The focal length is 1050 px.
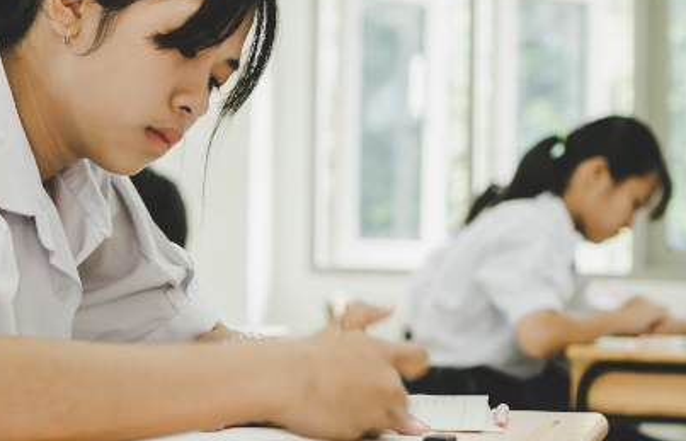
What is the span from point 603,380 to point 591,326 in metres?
0.13

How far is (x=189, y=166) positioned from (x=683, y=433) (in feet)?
7.23

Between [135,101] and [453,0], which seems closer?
[135,101]

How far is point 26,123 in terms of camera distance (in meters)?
1.08

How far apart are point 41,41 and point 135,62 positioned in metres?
0.13

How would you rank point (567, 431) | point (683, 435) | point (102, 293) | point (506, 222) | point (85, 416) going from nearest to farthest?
point (85, 416)
point (567, 431)
point (102, 293)
point (506, 222)
point (683, 435)

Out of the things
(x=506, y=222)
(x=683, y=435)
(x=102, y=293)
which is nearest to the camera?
(x=102, y=293)

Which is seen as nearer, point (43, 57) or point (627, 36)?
point (43, 57)

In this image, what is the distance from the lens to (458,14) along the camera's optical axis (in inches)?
183

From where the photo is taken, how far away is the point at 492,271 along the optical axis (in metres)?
2.48

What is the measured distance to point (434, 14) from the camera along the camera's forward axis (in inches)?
185

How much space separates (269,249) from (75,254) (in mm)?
3488

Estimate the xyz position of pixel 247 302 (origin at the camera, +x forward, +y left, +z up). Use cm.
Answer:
(426, 39, -33)

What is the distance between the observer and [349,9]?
15.5ft

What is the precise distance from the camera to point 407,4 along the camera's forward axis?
4.70 metres

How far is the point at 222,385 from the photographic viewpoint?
813mm

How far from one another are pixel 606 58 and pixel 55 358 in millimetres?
4207

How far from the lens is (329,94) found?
475cm

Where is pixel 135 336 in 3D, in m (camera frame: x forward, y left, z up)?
(1.26, 0.25, -0.14)

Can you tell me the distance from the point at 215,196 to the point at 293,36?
87 cm

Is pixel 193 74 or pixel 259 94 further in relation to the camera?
pixel 259 94

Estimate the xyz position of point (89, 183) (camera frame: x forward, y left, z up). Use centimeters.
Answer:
(119, 29, 4)

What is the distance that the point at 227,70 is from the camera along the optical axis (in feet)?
3.45
